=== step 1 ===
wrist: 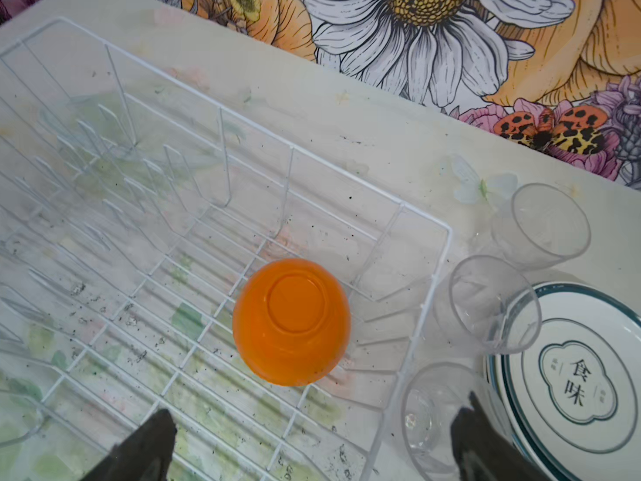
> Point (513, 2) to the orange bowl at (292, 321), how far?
~45.0 centimetres
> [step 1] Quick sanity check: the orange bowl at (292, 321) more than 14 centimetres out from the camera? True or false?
True
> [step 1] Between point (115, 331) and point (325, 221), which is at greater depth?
Point (325, 221)
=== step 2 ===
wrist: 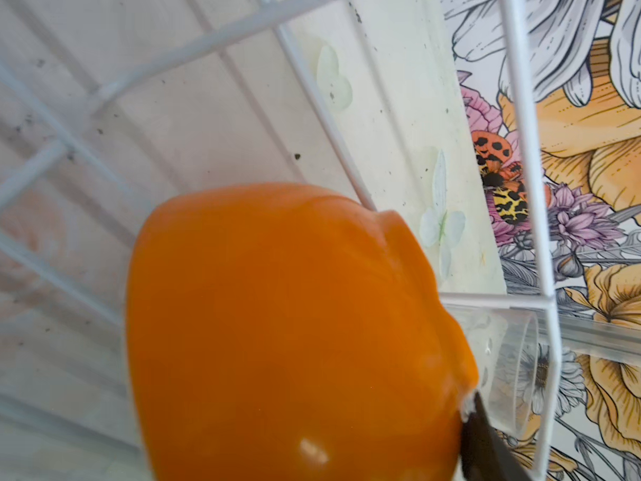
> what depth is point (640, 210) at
~35.8 centimetres
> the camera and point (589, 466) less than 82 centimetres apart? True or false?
True
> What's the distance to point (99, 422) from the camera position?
~12.4 centimetres
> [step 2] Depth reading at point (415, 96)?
~27.0 centimetres
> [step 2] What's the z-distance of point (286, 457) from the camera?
~7.0 centimetres
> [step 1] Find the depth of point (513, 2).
~38.5 centimetres
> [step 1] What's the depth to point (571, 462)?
~25.8 centimetres
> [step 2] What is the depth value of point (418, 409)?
~7.6 centimetres
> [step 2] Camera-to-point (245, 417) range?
~7.2 centimetres
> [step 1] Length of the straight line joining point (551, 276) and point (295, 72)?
~46.9 centimetres
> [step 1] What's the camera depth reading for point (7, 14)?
~51.4 centimetres
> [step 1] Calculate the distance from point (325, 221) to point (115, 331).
~25.6 centimetres
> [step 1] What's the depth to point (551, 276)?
~38.2 centimetres
